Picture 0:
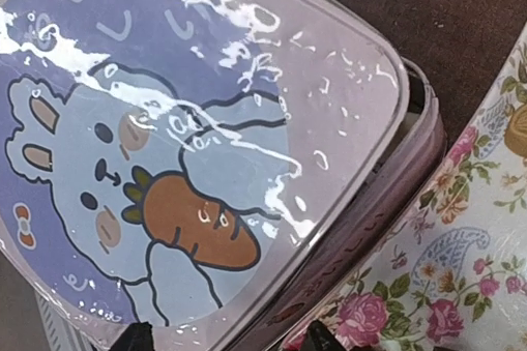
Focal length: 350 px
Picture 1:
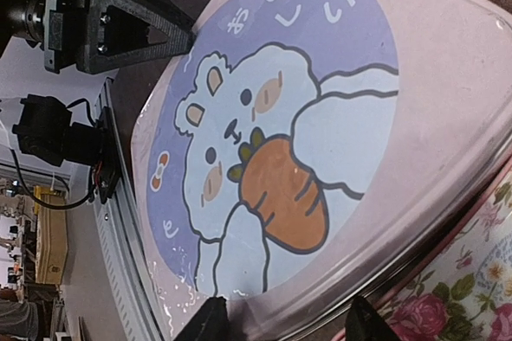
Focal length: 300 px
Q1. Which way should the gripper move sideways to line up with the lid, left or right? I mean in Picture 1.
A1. Right

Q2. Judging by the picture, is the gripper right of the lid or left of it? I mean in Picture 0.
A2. Right

